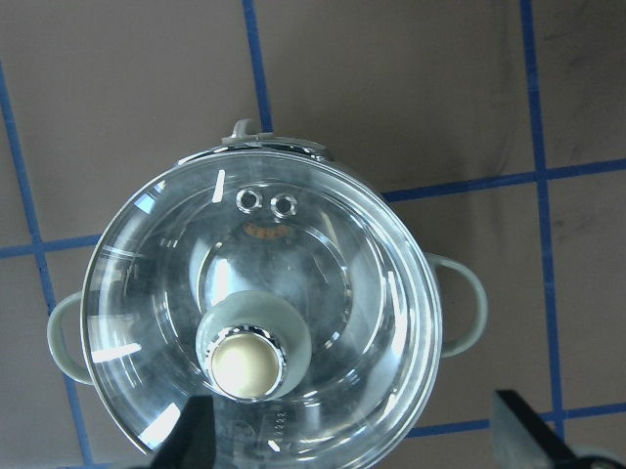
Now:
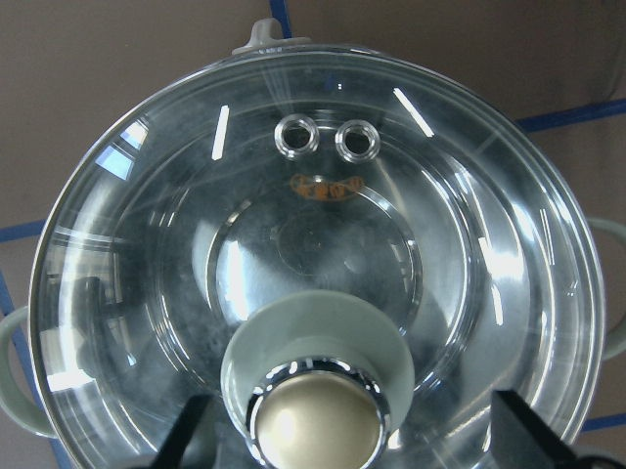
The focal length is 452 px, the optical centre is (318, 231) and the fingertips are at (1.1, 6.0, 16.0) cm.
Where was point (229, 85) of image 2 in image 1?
[213, 166]
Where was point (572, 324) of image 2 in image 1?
[427, 322]
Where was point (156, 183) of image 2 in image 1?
[166, 220]
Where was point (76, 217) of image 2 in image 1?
[116, 239]
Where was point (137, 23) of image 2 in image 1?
[162, 104]
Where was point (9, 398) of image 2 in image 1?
[60, 356]
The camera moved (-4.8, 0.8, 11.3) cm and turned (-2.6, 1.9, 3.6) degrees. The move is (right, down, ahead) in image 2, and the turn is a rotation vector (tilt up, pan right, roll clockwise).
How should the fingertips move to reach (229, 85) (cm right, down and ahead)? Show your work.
Match in image 1: (213, 166)
Lens distortion: small
Corrected for the turn = (213, 166) rotated by (2.6, -1.9, -3.6) degrees = (192, 152)
Parallax in y = 152 - 85 = 67 px
Pixels from centre = 152 - 231 = -79 px
Depth = (focal length · move down - pixels from centre · move ahead) / parallax = (452 · 0.8 - (-79) · 11.3) / 67 = (361.6 - (-892.7)) / 67 = 1254.3 / 67 = 18.7 cm
Right of the camera = (x - centre x) · depth / focal length = (229 - 318) · 18.7 / 452 = -3.7 cm
Down from the camera = (y - centre y) · depth / focal length = (85 - 231) · 18.7 / 452 = -6.0 cm
Offset = (right, down, depth) - fingertips = (-3.7, -6.0, 18.7) - (1.1, 6.0, 16.0) = (-4.8, -12.0, 2.7) cm
Between the fingers? no
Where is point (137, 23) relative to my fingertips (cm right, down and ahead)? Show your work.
Match in image 1: (162, 104)
Lens distortion: small
Corrected for the turn = (162, 104) rotated by (2.6, -1.9, -3.6) degrees = (134, 91)
Parallax in y = 91 - 23 = 68 px
Pixels from centre = 91 - 231 = -140 px
Depth = (focal length · move down - pixels from centre · move ahead) / parallax = (452 · 0.8 - (-140) · 11.3) / 68 = (361.6 - (-1582)) / 68 = 1943.6 / 68 = 28.6 cm
Right of the camera = (x - centre x) · depth / focal length = (137 - 318) · 28.6 / 452 = -11.5 cm
Down from the camera = (y - centre y) · depth / focal length = (23 - 231) · 28.6 / 452 = -13.2 cm
Offset = (right, down, depth) - fingertips = (-11.5, -13.2, 28.6) - (1.1, 6.0, 16.0) = (-12.6, -19.2, 12.6) cm
Between the fingers? no
